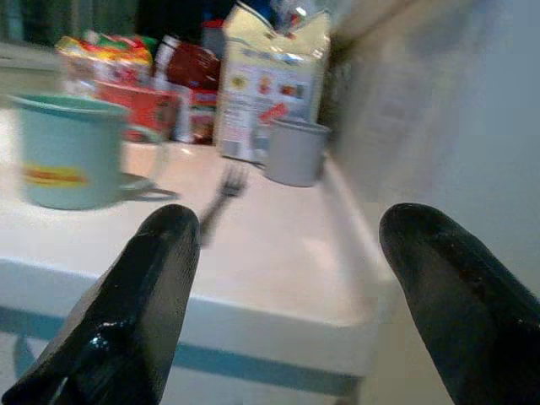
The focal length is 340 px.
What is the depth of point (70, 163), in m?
0.25
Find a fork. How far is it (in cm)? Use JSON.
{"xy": [220, 192], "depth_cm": 38.2}
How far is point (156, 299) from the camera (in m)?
0.07
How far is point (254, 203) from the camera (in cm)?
37.4
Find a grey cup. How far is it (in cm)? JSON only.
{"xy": [293, 151], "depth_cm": 45.2}
